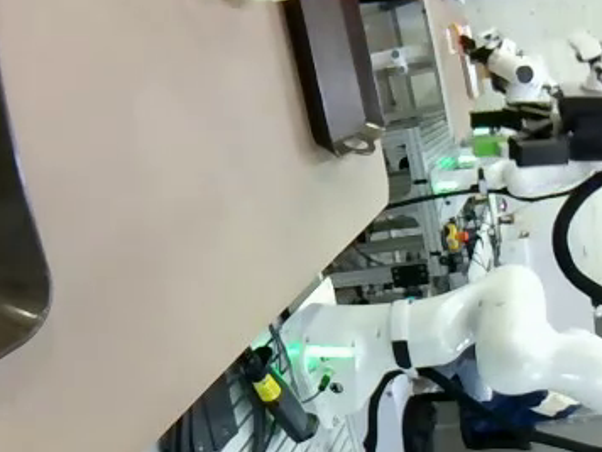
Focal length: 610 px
In the comparison between pixel x=212, y=231 and pixel x=283, y=207, the closer to the camera is pixel x=212, y=231.
Comparing pixel x=408, y=236 and pixel x=63, y=381, the more distant object is pixel x=408, y=236.
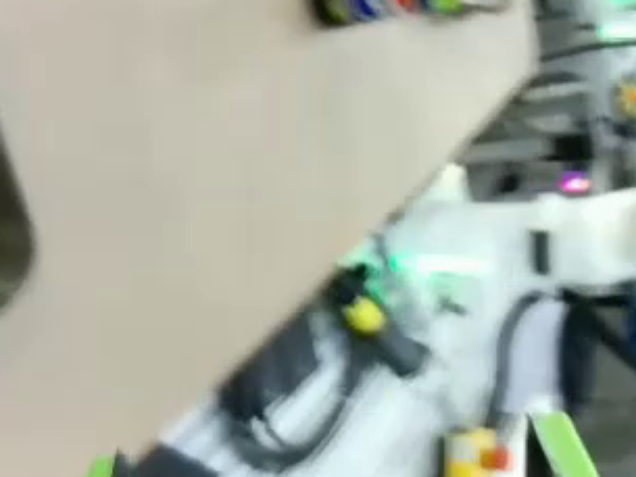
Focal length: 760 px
In the comparison between pixel x=311, y=163 and pixel x=609, y=130, the closer to the camera is pixel x=311, y=163.
Comparing pixel x=428, y=215 and pixel x=351, y=286, the more distant object is pixel x=428, y=215.
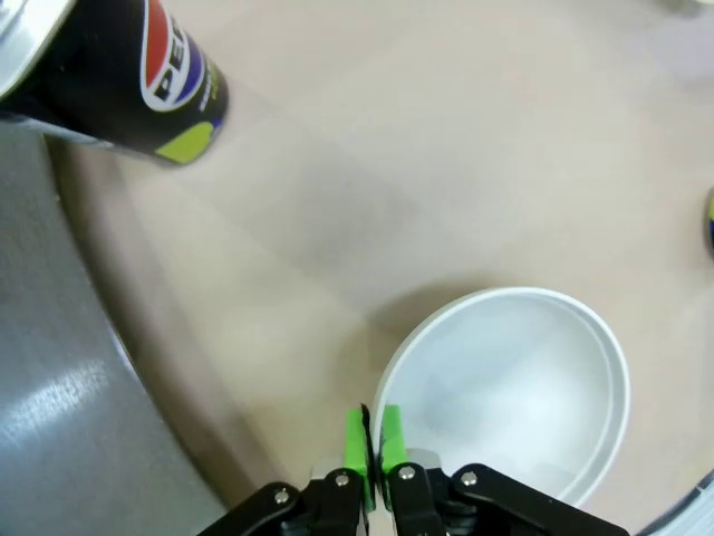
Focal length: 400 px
In the comparison between pixel x=174, y=70 and pixel x=160, y=206, the closer to the camera is pixel x=174, y=70.
Comparing pixel x=671, y=309 and pixel x=325, y=227, the more distant object is pixel x=671, y=309.
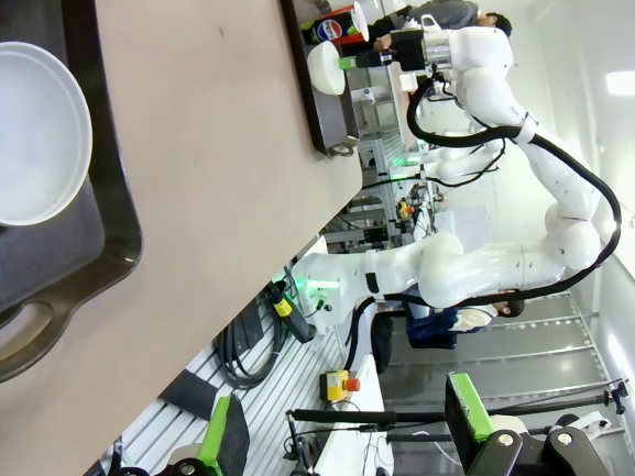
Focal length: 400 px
In the comparison between pixel x=160, y=432 and pixel x=404, y=362, the closer to the camera is pixel x=160, y=432.
Comparing pixel x=622, y=121 and pixel x=549, y=343, the more distant object is pixel x=549, y=343.
